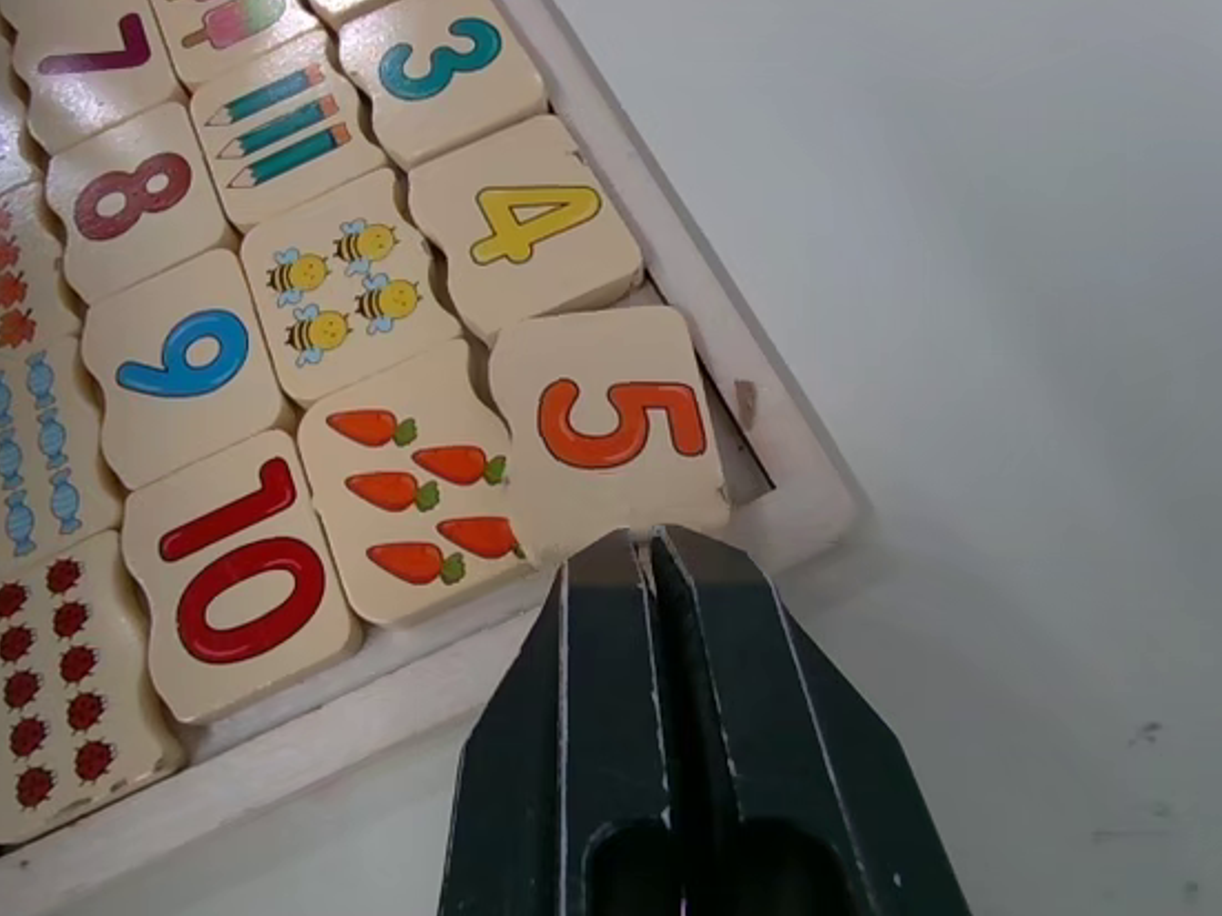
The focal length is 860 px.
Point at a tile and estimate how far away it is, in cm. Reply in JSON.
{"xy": [227, 546], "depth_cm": 11.8}
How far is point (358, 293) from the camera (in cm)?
12.9
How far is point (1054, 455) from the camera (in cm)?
10.8
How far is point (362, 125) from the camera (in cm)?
14.1
